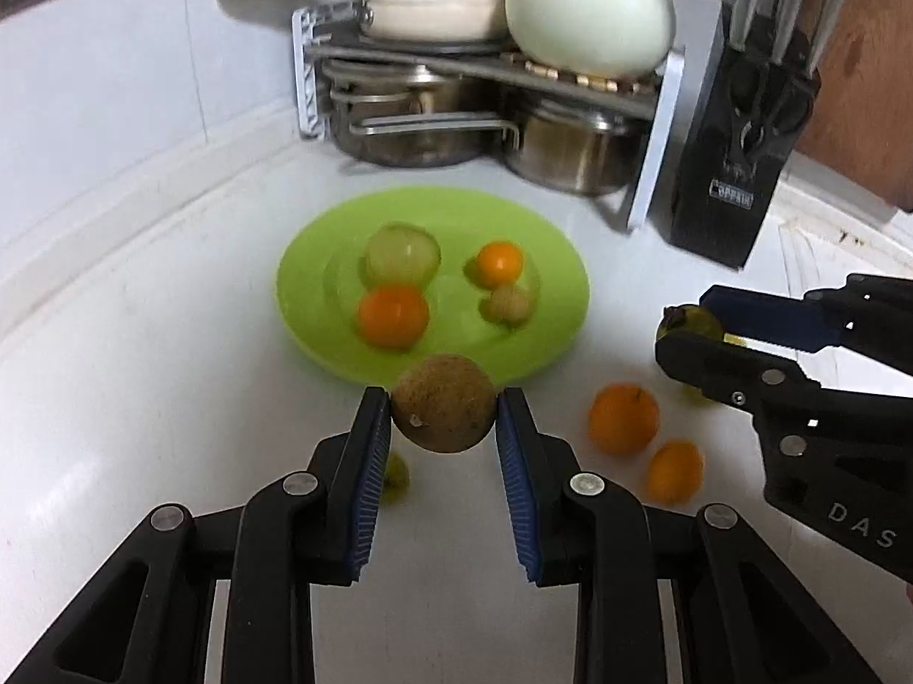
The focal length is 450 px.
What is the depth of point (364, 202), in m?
0.380
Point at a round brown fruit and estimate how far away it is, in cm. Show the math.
Pixel: (445, 401)
Edges: (410, 369), (480, 440)
Size in the image = sqrt((480 - 410)^2 + (440 - 369)^2) = 100 px
True size: about 2.7 cm
Depth = focal length * true size / size in the image = 450 * 2.7 / 100 = 12.2 cm
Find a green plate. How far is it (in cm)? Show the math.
Pixel: (319, 275)
Edges: (276, 288), (587, 286)
Size in the image = sqrt((587 - 276)^2 + (288 - 286)^2) = 311 px
True size: about 21.5 cm
Depth = focal length * true size / size in the image = 450 * 21.5 / 311 = 31.1 cm
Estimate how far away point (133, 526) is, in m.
0.173
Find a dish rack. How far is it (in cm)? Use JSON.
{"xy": [319, 37], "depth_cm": 44.3}
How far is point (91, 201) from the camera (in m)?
0.318
